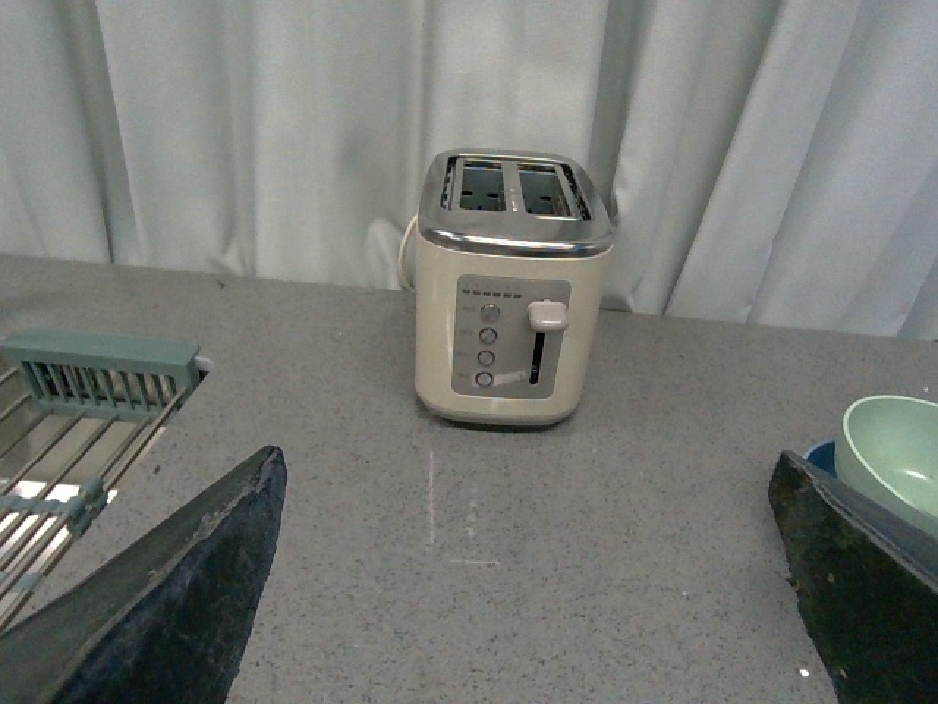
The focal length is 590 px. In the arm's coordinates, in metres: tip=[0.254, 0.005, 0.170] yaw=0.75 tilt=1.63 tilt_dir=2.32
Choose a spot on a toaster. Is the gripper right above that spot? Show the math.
Toaster: pixel (513, 223)
Where the gripper would land: below the picture
Offset right in the picture ~ 0.025 m
Offset up in the picture ~ 0.345 m
Picture right, in the arm's axes = (cos(yaw), sin(yaw)) = (cos(0.75), sin(0.75)) = (0.732, 0.682)
Picture up, in the arm's axes = (-sin(yaw), cos(yaw)) = (-0.682, 0.732)
Move = offset right * picture right + offset up * picture up = 0.025 * (0.732, 0.682) + 0.345 * (-0.682, 0.732) = (-0.217, 0.270) m
Target = tip + move = (0.254, 0.005) + (-0.217, 0.270) = (0.037, 0.275) m
Distance to move = sqrt((-0.217)**2 + 0.270**2) = 0.346 m
Lined up (within 0.02 m)? 0.346 >= 0.02, so no
